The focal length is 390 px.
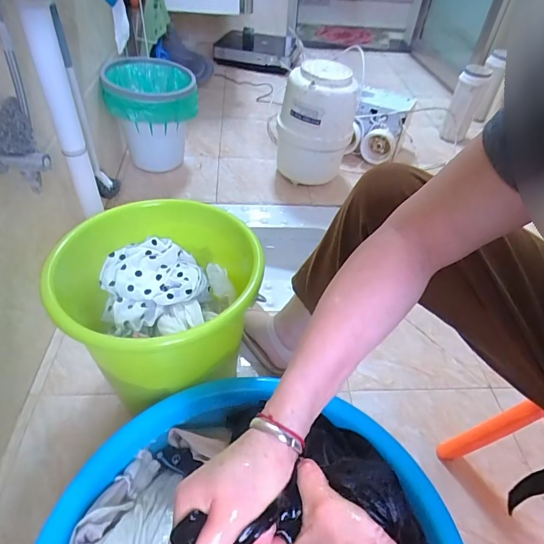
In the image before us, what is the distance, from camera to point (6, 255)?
0.666 metres

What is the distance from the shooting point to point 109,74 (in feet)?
3.528

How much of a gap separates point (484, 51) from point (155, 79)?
1.385 meters

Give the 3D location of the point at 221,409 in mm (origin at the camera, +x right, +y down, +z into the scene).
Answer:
(-77, 211, 602)

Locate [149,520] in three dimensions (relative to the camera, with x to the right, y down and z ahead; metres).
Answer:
(-0.152, 0.308, 0.488)

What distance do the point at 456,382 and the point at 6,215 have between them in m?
0.911

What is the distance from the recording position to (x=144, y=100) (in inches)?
41.14

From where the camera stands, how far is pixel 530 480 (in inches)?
19.26

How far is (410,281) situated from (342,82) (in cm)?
92.2

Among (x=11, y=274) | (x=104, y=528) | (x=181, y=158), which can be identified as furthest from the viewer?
(x=181, y=158)

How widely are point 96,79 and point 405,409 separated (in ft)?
3.689

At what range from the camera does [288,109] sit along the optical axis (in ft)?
3.794

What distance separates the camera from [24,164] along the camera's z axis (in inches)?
25.29

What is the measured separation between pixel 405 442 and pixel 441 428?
0.075 metres

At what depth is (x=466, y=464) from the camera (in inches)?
27.86

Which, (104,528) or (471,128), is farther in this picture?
(471,128)

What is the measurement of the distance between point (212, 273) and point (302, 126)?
23.71 inches

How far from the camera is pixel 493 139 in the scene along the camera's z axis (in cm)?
28.9

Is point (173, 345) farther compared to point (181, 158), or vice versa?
point (181, 158)

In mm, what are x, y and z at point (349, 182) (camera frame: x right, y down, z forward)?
(266, -306, 1354)

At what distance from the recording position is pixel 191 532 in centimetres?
26.0

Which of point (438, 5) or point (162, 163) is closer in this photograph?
point (162, 163)

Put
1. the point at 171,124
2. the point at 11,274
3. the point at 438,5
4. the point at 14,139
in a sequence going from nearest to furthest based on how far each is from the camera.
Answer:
the point at 14,139, the point at 11,274, the point at 171,124, the point at 438,5
